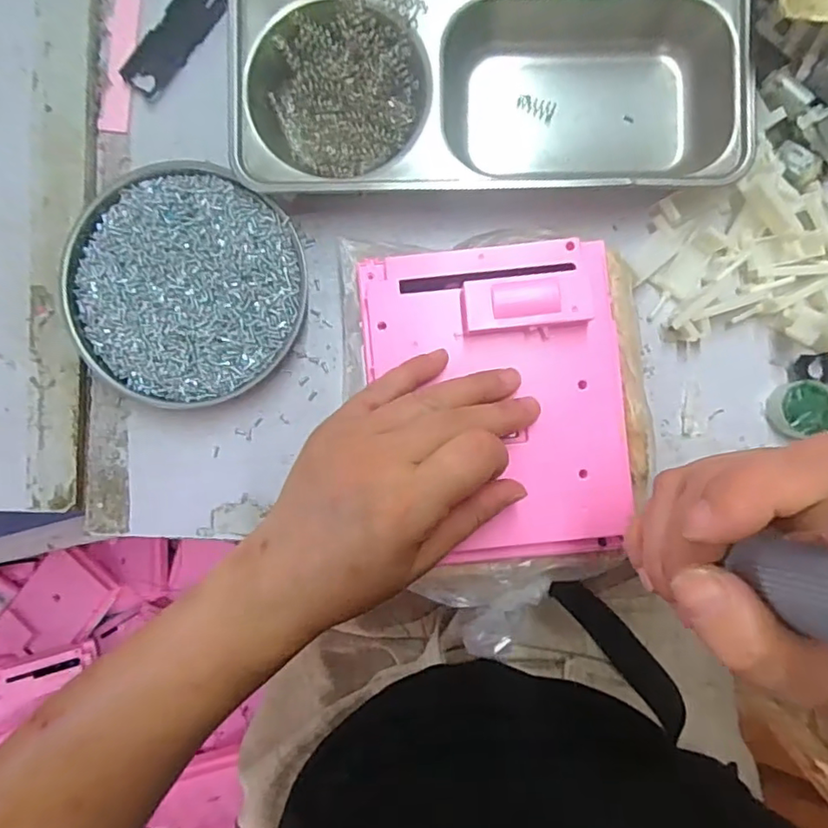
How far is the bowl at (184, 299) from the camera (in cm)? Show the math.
Edge pixels: (184, 161), (184, 408)
True size ≈ 14.2 cm
Size in the image = 408 - 161 = 247 px
Focal length ≈ 590 px
Distance from the camera = focal length · true size / size in the image = 590 · 14.2 / 247 = 33.9 cm
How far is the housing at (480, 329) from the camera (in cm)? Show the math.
Edge pixels: (482, 247), (515, 557)
True size ≈ 15.4 cm
Size in the image = √((515 - 482)² + (557 - 247)²) = 312 px
Distance from the camera = focal length · true size / size in the image = 590 · 15.4 / 312 = 29.1 cm
